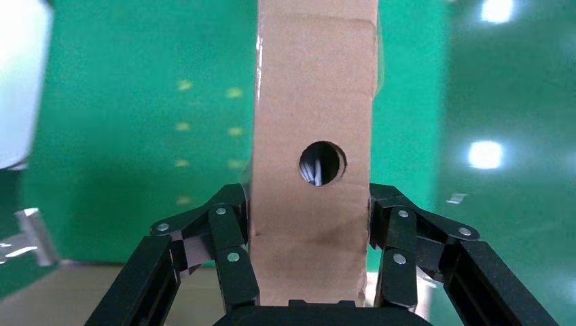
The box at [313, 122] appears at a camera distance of 123 mm.
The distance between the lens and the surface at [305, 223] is 124 mm.
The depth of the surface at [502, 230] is 526 mm.
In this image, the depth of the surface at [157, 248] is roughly 96 mm.
